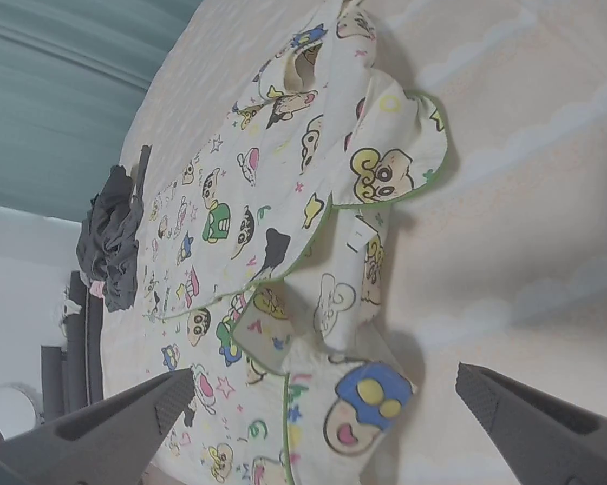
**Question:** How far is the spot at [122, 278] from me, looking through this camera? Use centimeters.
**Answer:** ~58.4 centimeters.

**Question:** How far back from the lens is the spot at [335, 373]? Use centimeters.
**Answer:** ~13.4 centimeters.

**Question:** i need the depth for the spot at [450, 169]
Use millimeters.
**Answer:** ~143 millimeters.

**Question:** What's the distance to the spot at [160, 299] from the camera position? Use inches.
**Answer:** ~16.6 inches.

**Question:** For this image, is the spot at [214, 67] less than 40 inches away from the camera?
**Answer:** Yes.

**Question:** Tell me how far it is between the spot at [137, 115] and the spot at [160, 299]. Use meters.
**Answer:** ~1.187 meters.

